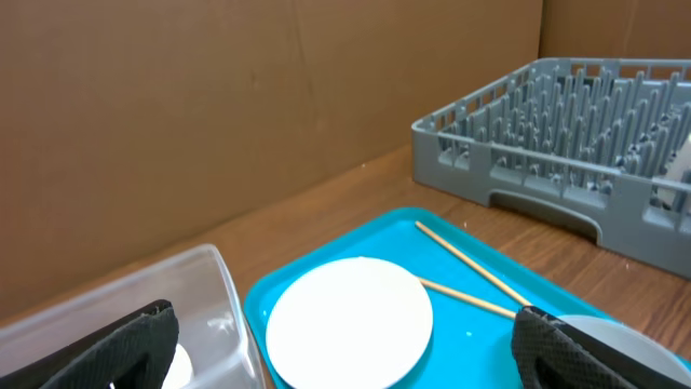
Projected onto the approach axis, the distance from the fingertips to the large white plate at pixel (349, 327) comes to 22.2 centimetres.
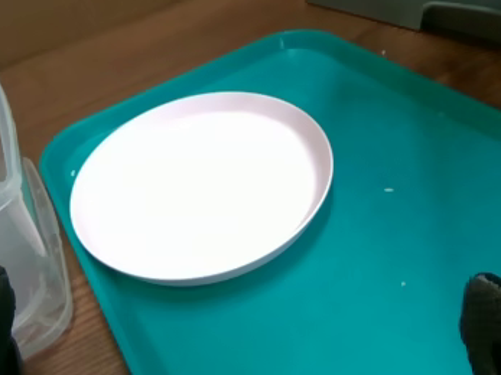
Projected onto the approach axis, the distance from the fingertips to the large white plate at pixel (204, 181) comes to 22.4 centimetres.
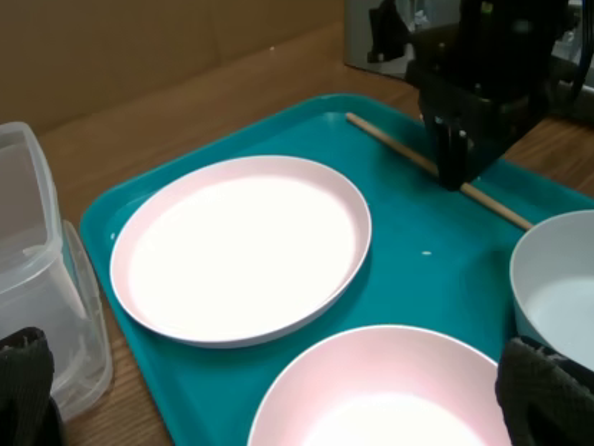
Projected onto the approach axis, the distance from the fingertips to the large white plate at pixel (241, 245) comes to 22.2 centimetres.
